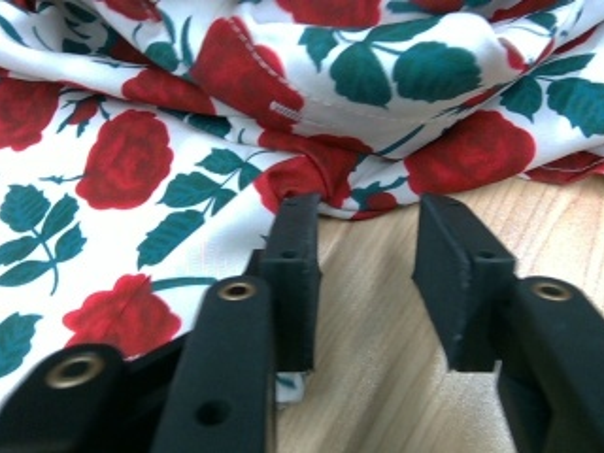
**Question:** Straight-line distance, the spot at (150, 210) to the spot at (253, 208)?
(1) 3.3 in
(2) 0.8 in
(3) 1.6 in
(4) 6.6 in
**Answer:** (3)

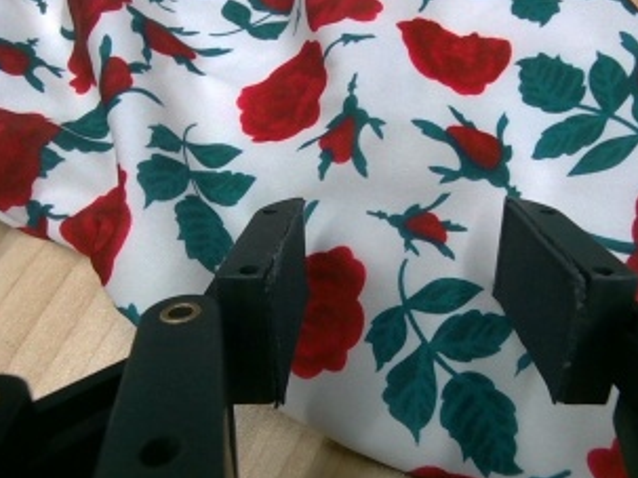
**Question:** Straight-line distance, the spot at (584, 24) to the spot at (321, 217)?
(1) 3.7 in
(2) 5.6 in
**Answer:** (1)

